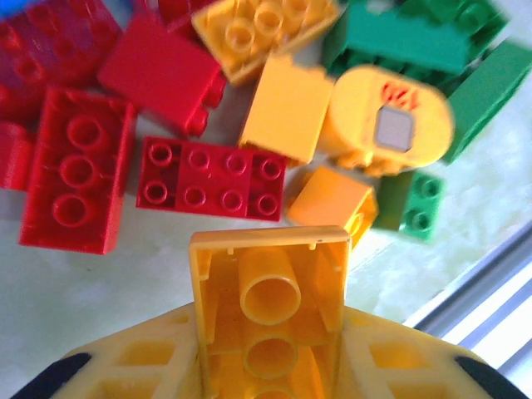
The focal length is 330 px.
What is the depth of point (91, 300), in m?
0.151
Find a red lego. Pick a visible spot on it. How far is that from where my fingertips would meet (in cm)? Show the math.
Where the fingertips would meet: pixel (269, 301), depth ≈ 9.5 cm
Red lego: pixel (86, 139), depth ≈ 13.5 cm
Forward = object depth - fingertip depth = 13.5 - 9.5 = 4.0 cm
Right of the fingertips ≈ -7.6 cm
Down from the fingertips ≈ -5.5 cm
Distance = √(forward² + right² + down²) = √(4.0² + (-7.6)² + (-5.5)²) = 10.2 cm
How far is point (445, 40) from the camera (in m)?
0.158
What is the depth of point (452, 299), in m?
0.190
